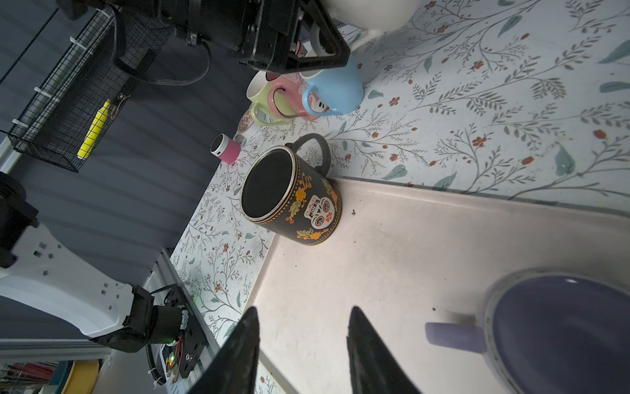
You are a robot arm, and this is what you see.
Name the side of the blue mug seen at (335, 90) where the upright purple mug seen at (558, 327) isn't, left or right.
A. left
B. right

A

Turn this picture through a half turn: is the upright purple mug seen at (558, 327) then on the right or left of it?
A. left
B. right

A

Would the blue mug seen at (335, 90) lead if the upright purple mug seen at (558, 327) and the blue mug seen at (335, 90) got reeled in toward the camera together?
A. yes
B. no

B

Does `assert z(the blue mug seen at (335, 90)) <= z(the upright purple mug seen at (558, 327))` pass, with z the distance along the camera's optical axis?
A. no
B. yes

A

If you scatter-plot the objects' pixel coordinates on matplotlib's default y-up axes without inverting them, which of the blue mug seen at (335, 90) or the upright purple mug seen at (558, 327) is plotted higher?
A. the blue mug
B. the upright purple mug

B

